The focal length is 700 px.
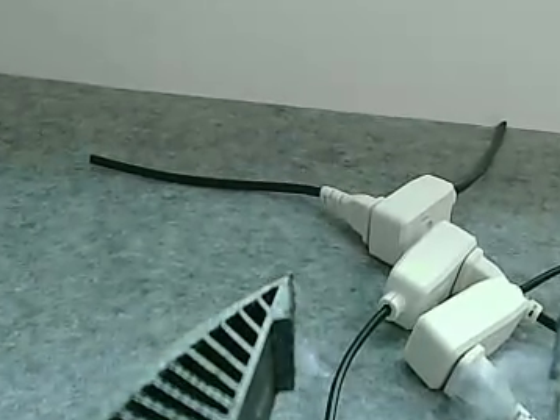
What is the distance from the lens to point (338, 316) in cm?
30.8

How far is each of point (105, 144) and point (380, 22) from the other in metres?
0.18

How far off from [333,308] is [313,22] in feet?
0.68

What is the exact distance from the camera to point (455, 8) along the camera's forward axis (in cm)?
42.9

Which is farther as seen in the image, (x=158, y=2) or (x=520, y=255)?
(x=158, y=2)

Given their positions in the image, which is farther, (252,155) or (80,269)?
(252,155)

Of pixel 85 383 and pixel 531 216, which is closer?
pixel 85 383

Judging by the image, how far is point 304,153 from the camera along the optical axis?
422 mm

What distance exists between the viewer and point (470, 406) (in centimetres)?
27.2

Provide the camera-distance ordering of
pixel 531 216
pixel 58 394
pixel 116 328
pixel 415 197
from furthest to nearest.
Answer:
1. pixel 531 216
2. pixel 415 197
3. pixel 116 328
4. pixel 58 394

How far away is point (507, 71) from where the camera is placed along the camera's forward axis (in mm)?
449

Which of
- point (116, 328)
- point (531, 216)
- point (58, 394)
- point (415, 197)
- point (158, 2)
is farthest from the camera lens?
point (158, 2)

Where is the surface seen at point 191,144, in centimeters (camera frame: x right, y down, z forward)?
(-5.2, -3.9, 42.1)

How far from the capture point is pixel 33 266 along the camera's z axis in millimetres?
324

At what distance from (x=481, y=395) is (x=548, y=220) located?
15.5 centimetres

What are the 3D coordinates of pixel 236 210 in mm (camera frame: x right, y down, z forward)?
(-22, 0, 369)

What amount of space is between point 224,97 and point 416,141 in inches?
5.18

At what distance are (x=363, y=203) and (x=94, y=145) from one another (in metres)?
0.17

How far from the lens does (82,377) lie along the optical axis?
0.27m

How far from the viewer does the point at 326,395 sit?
0.27 metres

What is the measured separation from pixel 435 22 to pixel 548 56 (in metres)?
0.08

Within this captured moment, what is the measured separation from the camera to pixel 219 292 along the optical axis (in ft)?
1.04

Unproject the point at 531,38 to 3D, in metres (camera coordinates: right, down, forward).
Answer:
(0.159, -0.109, 0.436)
